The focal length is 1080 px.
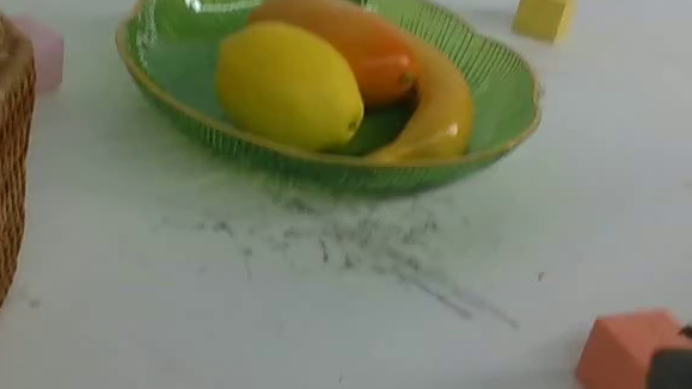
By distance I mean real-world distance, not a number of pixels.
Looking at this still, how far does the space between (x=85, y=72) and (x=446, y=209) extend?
0.744 ft

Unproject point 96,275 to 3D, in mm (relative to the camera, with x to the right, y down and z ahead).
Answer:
(-110, 36, 473)

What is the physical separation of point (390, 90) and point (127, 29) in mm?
152

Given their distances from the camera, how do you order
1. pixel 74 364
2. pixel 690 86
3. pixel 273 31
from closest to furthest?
1. pixel 74 364
2. pixel 273 31
3. pixel 690 86

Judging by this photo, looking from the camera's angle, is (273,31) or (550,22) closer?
(273,31)

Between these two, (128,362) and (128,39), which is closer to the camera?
(128,362)

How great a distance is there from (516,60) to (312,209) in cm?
18.8

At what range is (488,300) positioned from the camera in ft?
1.728

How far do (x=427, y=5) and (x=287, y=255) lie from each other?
27.5cm

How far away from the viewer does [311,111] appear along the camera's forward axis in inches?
21.62

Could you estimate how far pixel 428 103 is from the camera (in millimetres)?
595

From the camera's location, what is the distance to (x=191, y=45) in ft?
2.155

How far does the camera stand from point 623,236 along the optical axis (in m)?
0.600

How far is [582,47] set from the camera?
834mm

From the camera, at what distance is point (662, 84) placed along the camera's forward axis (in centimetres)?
80.1

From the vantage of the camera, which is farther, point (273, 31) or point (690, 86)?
point (690, 86)

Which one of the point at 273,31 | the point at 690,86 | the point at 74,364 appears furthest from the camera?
the point at 690,86

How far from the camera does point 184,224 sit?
20.52 inches

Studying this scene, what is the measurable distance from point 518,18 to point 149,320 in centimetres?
46.0

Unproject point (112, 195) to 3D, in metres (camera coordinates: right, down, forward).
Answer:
(-0.115, 0.000, 0.529)

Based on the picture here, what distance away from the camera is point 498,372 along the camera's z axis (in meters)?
0.483

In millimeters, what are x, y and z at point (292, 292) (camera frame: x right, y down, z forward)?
(-25, 45, 498)

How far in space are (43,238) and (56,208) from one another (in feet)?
0.086
